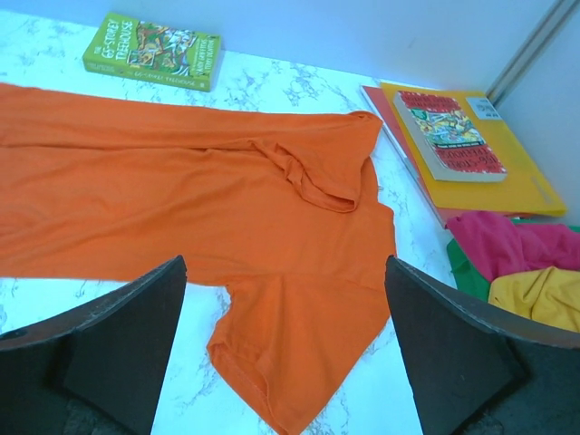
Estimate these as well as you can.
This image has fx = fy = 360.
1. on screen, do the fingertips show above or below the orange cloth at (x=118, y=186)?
The fingertips appear below the orange cloth at (x=118, y=186) in the image.
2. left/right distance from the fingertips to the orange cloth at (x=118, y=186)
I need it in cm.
Just about 21.0 centimetres left.
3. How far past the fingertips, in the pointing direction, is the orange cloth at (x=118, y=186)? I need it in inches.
9.4 inches or so.
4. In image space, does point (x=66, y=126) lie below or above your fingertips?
Point (x=66, y=126) appears above the fingertips in the photo.
